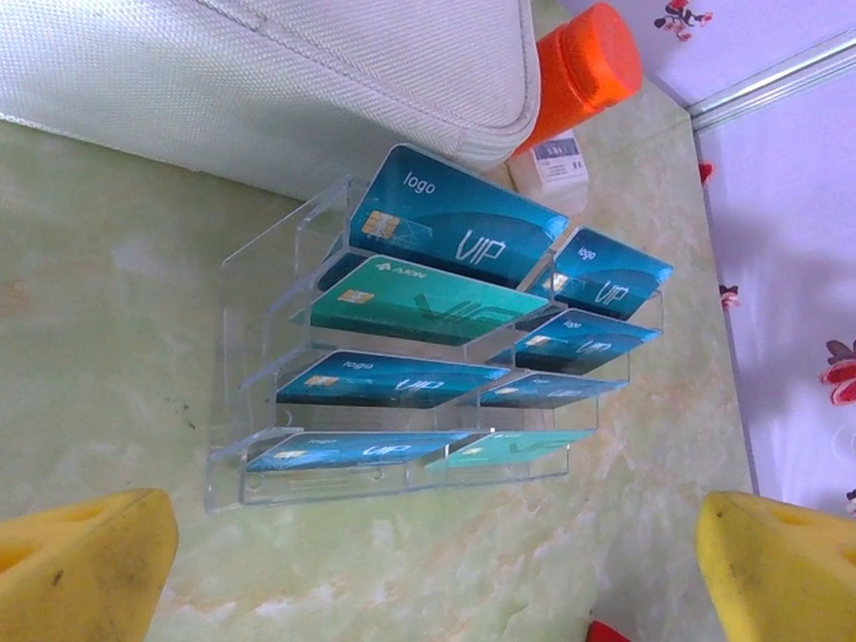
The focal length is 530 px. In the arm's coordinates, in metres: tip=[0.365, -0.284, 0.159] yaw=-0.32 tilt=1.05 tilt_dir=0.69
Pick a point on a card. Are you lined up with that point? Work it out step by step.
Card: pixel (367, 380)
Where the gripper would land if lowered straight down: (174, 482)
Gap right in the image ≈ 0.046 m
Gap up in the image ≈ 0.037 m
Image right, in the arm's axes = (cos(yaw), sin(yaw)) = (cos(-0.32), sin(-0.32)) = (0.949, -0.315)
Image up, in the arm's axes = (-sin(yaw), cos(yaw)) = (0.315, 0.949)
Move = gap right × image right + gap up × image up = 0.046 × (0.949, -0.315) + 0.037 × (0.315, 0.949) = (0.055, 0.021) m
Goal = tip + move = (0.365, -0.284) + (0.055, 0.021) = (0.420, -0.263) m
Length of the move = √(0.055² + 0.021²) = 0.059 m
Lined up (within 0.02 m)? 0.059 ≥ 0.02, so no
